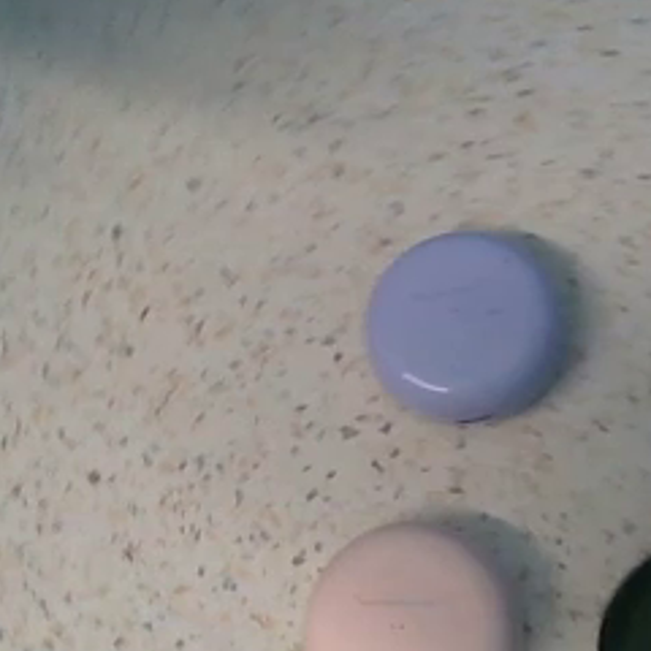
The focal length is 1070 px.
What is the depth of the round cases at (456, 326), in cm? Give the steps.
True span ≈ 5.0 cm
Opposite edges: (367, 326), (573, 326)
Span in the image = 573 − 367 = 206 px
Distance from the camera = focal length × true span ÷ span in the image = 1070 × 5.0 ÷ 206 = 26.0 cm
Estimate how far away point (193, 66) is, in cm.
33.2
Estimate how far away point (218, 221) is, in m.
0.308
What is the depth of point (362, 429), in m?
0.274
